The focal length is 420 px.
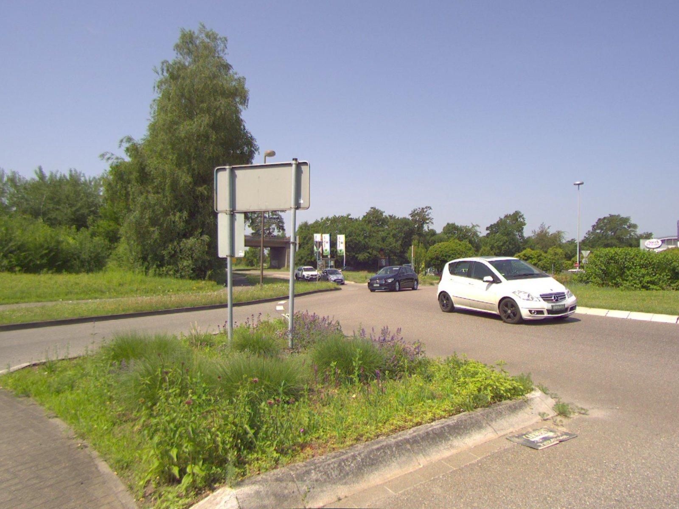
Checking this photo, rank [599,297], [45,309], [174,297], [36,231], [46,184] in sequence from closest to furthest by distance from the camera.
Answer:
[45,309] → [599,297] → [174,297] → [36,231] → [46,184]

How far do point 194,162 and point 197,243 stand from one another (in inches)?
223

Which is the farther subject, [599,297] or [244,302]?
[244,302]

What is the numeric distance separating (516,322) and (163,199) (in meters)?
27.3

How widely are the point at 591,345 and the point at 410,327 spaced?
138 inches

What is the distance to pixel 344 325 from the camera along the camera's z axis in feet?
32.3

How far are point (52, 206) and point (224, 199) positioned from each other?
71722mm

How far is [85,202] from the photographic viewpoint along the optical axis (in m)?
65.2

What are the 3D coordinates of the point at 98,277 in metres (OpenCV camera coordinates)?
(-13.67, 1.23, 23.51)

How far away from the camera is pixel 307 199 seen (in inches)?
269

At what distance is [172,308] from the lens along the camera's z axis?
13461 millimetres

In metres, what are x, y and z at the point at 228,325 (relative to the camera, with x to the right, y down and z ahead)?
(-2.27, 1.41, 8.53)

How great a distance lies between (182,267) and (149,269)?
2161 millimetres

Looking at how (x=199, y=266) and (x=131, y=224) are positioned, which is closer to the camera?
(x=131, y=224)

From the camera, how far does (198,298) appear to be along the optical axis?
14.7 meters

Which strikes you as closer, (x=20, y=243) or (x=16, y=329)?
(x=16, y=329)

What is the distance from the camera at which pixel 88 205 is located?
6512cm

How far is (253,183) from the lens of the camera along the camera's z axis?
7094 mm

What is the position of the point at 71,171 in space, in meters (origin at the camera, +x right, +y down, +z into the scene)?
(-42.29, -12.61, 65.64)

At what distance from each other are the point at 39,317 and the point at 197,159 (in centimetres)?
2109

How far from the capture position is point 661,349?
6833 millimetres

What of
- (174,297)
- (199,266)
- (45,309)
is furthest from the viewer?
(199,266)

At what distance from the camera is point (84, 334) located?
8.68m
